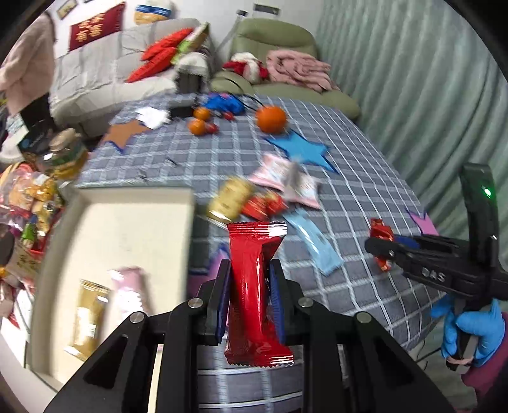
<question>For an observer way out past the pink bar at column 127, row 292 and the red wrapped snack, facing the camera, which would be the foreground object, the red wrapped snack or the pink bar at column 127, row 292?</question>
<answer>the red wrapped snack</answer>
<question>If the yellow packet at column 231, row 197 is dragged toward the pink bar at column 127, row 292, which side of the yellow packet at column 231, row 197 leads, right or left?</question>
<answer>left</answer>
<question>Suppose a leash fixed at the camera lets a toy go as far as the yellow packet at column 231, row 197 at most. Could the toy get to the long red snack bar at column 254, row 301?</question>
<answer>yes</answer>
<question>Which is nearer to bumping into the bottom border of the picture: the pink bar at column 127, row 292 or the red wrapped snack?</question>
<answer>the pink bar</answer>
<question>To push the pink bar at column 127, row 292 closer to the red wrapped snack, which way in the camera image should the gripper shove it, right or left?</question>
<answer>right</answer>
